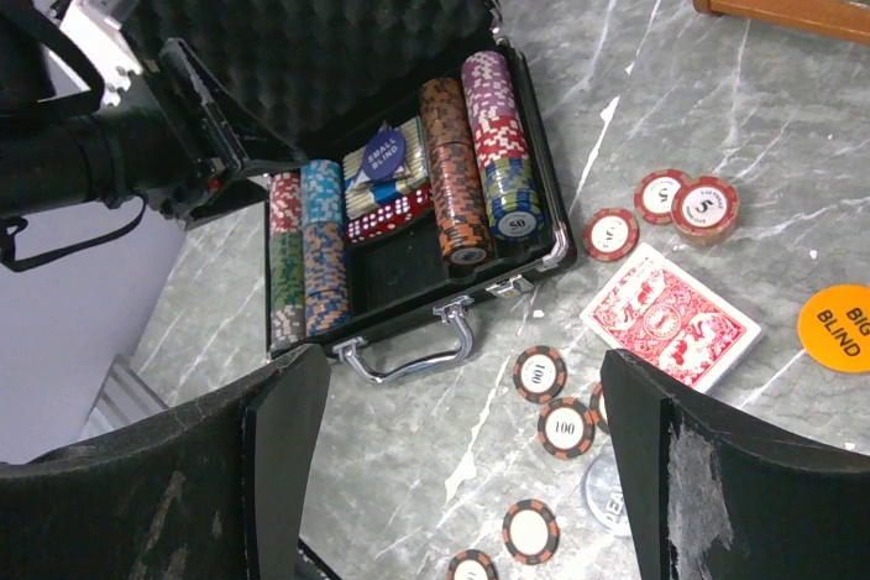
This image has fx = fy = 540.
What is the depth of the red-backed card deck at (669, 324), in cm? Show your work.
Physical size ≈ 9.0 cm
Edge pixels: (609, 281), (729, 368)
Size in the image = √((729 − 609)² + (368 − 281)²) = 148 px
Depth = focal length × physical size ÷ size in the image = 540 × 9.0 ÷ 148 = 32.8 cm
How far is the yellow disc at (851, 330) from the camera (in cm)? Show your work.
Physical size ≈ 4.8 cm
Edge pixels: (851, 285), (851, 371)
Size in the image = 371 − 285 = 86 px
Depth = focal length × physical size ÷ size in the image = 540 × 4.8 ÷ 86 = 30.1 cm
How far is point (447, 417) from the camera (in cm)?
41.1
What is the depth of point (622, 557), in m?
0.323
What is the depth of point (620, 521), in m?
0.327
